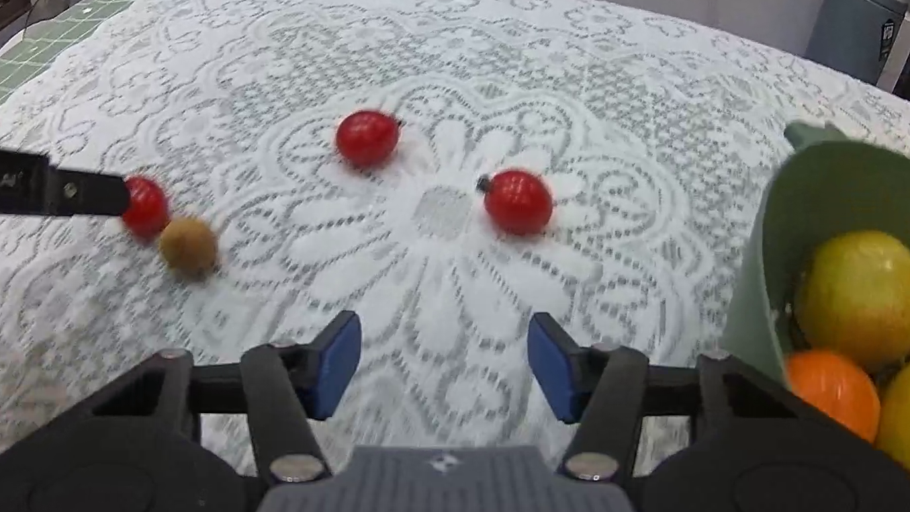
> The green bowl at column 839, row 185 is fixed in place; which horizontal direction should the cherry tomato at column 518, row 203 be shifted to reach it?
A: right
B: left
A: right
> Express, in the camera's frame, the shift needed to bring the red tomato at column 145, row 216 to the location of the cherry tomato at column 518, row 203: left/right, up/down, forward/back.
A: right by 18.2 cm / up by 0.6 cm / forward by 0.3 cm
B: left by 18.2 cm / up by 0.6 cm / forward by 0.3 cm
A: right by 18.2 cm / up by 0.6 cm / forward by 0.3 cm
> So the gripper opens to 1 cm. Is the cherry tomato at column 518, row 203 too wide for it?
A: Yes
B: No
A: Yes
